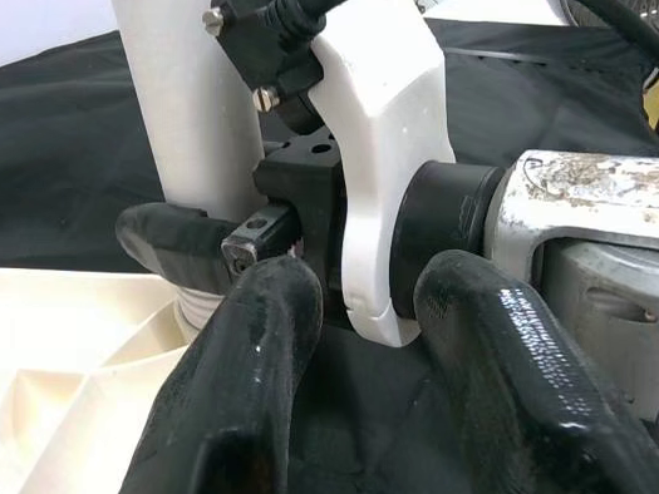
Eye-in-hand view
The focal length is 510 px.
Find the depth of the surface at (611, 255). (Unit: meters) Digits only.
0.099

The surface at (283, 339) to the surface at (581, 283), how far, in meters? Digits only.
0.065

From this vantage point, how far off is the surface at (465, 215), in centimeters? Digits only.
12.0

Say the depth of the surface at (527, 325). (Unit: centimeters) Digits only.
6.6

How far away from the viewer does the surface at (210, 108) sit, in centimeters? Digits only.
15.1

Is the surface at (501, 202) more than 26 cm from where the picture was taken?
nope

